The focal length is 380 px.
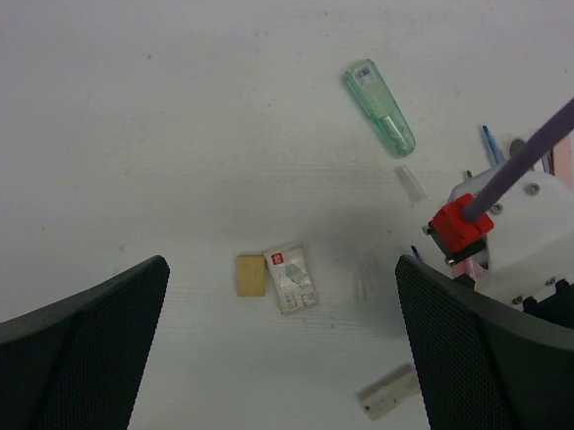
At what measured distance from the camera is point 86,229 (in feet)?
1.004

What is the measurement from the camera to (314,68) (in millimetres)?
316

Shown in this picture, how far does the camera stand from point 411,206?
0.323 metres

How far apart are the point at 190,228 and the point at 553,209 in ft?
0.804

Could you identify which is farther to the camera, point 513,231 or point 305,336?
point 305,336

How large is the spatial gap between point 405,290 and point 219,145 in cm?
21.7

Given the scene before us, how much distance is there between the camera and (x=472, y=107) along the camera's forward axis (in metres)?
0.325

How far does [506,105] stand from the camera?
0.327m

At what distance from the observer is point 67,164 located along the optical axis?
304mm

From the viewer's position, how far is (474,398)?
87 mm

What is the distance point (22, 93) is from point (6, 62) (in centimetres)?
2.6

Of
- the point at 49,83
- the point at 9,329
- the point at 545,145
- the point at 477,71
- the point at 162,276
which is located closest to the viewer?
the point at 9,329

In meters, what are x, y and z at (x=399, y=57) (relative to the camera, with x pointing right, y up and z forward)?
(0.095, 0.133, 0.320)

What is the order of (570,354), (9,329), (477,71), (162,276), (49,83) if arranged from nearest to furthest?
(570,354)
(9,329)
(162,276)
(49,83)
(477,71)

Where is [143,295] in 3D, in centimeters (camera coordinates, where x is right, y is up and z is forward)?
(-4.8, -2.7, 13.0)

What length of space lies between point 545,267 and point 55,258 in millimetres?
332

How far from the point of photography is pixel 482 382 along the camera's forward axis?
84 mm

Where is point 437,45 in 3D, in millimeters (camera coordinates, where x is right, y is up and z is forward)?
(129, 144, 322)

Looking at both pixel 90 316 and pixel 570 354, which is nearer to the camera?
pixel 570 354

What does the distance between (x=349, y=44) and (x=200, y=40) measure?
12.2 cm

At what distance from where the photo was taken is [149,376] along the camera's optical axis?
0.311 metres

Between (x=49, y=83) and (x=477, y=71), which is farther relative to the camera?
(x=477, y=71)

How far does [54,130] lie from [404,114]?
28.2cm
